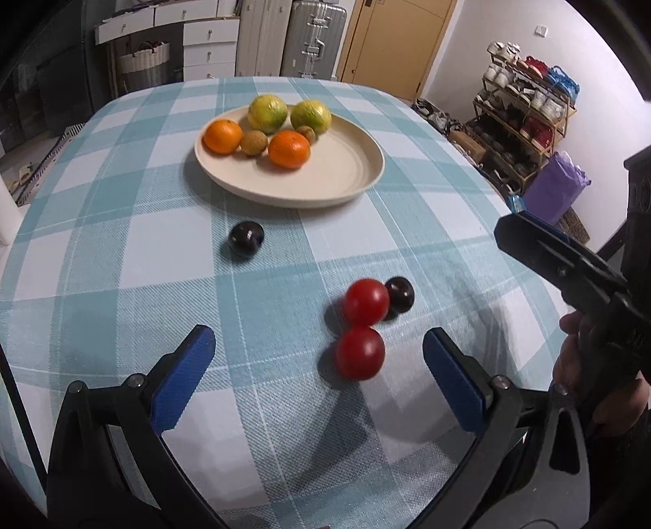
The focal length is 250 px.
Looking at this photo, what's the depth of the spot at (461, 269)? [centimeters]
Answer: 22.6 centimeters
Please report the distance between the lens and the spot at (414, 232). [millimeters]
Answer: 240 millimeters
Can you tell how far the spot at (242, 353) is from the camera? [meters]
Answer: 0.143 meters
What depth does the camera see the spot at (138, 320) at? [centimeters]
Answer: 13.5 centimeters
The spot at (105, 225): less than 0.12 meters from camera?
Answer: no
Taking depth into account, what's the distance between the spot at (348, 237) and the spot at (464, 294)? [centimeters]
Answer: 12.4 centimeters
